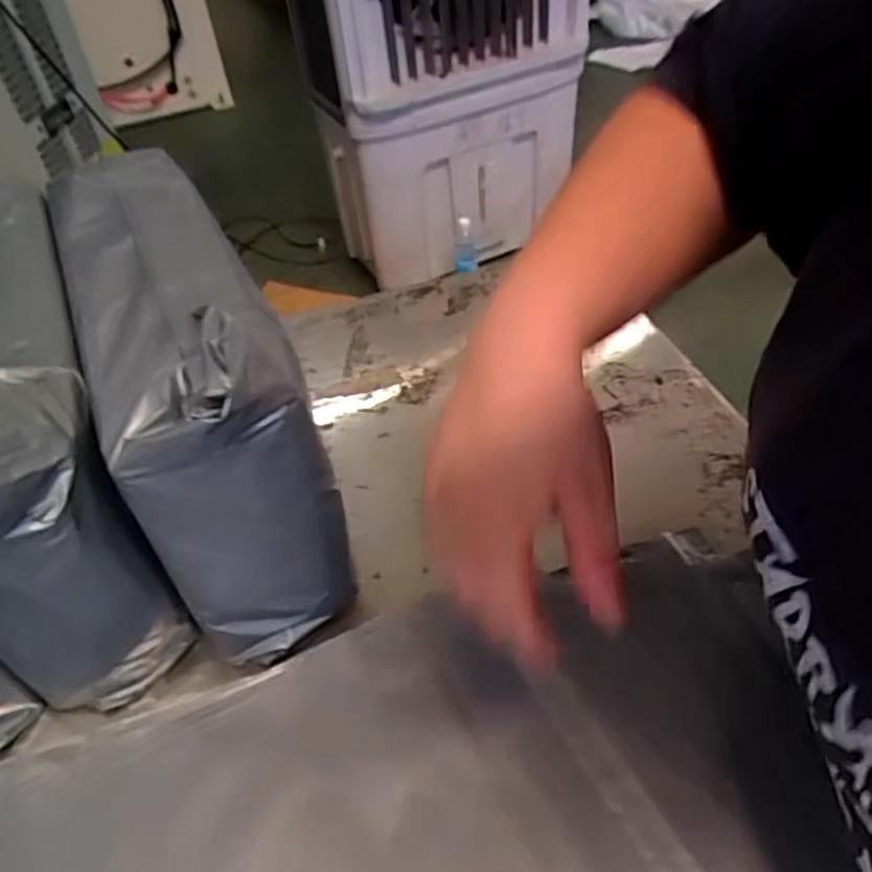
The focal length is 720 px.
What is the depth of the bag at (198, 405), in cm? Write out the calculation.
Opposite edges: (124, 151), (276, 659)
True size: about 32.9 cm
Size in the image = sqrt((276 - 124)^2 + (659 - 151)^2) = 530 px
Depth = focal length * true size / size in the image = 720 * 32.9 / 530 = 44.7 cm
